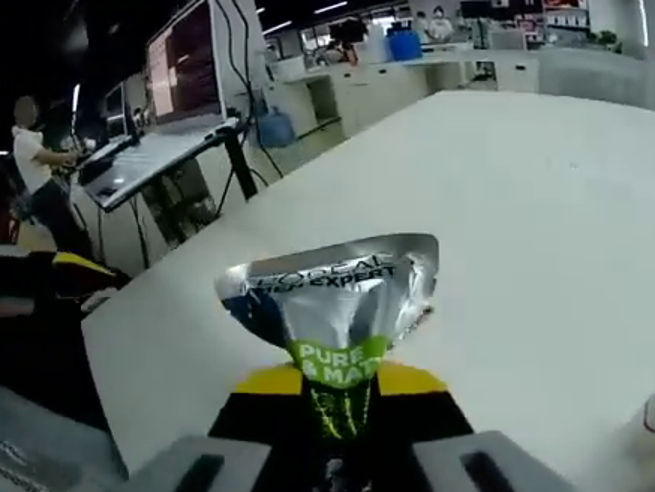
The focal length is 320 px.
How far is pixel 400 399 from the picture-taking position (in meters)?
0.089

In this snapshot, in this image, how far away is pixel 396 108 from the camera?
2.449 metres

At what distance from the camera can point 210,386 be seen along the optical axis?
23.4 centimetres

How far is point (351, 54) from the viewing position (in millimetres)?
2565

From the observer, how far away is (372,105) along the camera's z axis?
2.595 metres

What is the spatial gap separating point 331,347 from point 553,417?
0.155 meters

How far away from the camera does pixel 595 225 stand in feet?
0.823

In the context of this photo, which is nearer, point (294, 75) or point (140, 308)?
point (140, 308)

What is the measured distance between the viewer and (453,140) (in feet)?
1.767

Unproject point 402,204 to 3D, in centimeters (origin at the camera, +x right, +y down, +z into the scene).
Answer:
(9.5, -5.2, 39.2)

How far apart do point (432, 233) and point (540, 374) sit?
0.641 ft

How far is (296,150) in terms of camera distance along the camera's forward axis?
3184 mm

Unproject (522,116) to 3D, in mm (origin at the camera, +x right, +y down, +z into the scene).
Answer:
(448, -293, 579)

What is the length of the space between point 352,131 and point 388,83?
0.671 m

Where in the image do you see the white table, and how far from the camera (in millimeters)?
(568, 210), 285 millimeters

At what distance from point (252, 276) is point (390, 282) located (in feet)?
0.194

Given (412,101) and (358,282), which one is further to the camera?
(412,101)

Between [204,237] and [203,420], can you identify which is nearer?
[203,420]
